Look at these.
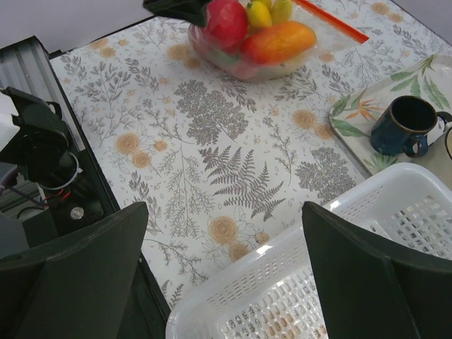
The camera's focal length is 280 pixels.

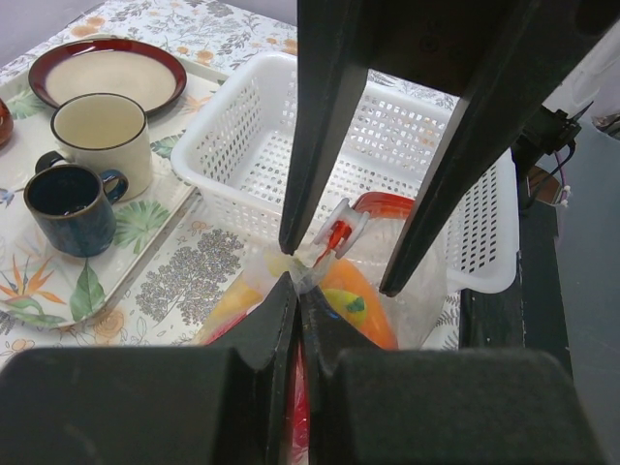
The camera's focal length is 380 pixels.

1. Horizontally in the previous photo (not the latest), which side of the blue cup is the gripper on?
Left
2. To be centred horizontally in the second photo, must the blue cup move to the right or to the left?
Right
